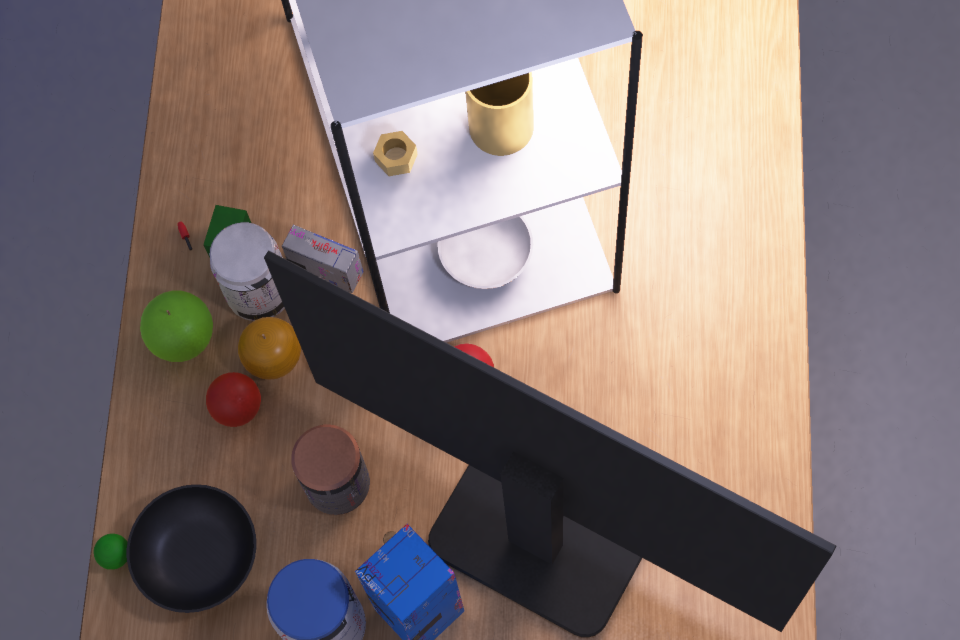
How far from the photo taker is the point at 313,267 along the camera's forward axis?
195.1 cm

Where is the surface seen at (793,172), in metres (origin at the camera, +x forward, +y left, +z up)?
(2.006, -0.376, 0.177)

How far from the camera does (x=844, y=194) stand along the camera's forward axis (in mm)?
2883

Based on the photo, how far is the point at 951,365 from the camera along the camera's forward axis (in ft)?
9.06

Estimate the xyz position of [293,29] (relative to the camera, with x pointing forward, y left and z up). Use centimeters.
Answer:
(210.9, 23.5, 36.7)

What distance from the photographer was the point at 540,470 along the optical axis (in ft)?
5.24

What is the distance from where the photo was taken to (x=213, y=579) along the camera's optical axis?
185.4 cm

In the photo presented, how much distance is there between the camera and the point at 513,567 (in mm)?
1838

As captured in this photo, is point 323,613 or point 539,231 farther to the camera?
point 539,231

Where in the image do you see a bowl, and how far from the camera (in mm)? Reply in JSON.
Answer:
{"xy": [191, 548], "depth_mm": 1868}

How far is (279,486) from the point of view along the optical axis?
189.3cm

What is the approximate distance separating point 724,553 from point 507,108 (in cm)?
47.0

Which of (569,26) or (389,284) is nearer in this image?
(569,26)

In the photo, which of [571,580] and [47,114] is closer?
[571,580]

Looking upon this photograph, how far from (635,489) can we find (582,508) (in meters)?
0.17

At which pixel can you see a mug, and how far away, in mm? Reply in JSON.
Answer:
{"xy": [505, 121], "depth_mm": 1639}

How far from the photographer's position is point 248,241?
1.87m

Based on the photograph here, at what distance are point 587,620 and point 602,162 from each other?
0.50 m

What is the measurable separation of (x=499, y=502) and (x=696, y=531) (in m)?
0.39
